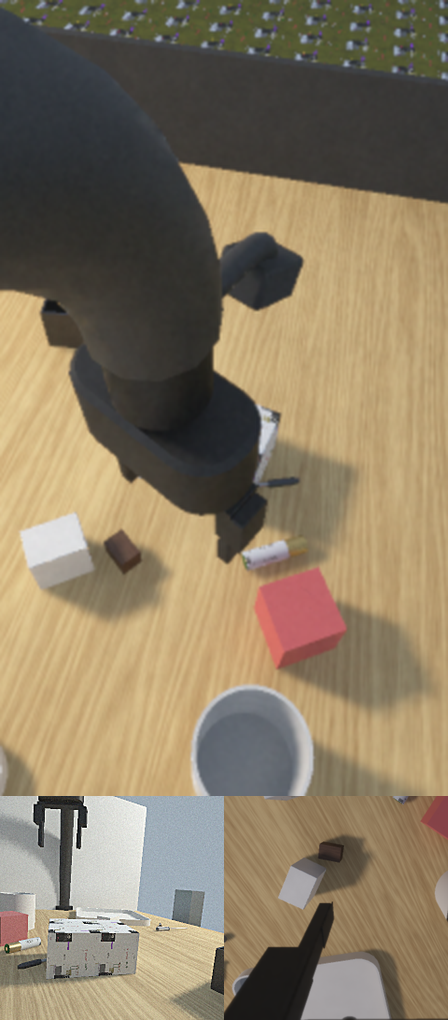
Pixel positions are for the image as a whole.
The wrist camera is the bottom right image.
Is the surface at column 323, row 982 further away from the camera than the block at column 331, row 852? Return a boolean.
true
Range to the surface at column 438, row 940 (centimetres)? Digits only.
38.7
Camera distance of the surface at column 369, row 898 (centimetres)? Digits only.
38.1
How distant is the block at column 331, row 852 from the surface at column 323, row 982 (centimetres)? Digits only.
25.4
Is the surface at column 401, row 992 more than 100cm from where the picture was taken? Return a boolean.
false
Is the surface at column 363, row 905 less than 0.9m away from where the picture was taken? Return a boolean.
true
